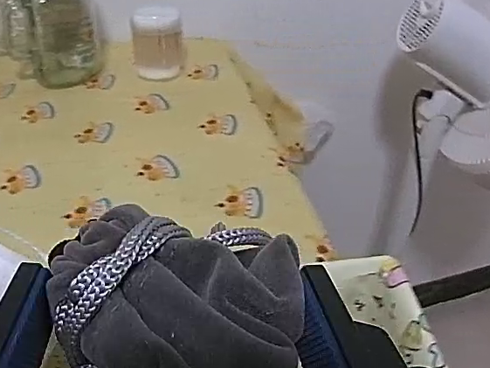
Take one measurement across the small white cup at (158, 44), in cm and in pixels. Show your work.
True size ≈ 8.1 cm
Edge pixels: (155, 7), (161, 79)
Size in the image = √((161 − 155)² + (79 − 7)²) = 72 px
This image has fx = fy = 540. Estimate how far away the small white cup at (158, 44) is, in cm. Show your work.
Depth = focal length × true size / size in the image = 540 × 8.1 / 72 = 60.8 cm
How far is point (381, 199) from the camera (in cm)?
90.7
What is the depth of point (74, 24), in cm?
55.7
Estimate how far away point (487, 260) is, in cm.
106.9
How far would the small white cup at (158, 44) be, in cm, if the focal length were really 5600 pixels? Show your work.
Depth = focal length × true size / size in the image = 5600 × 8.1 / 72 = 630.0 cm
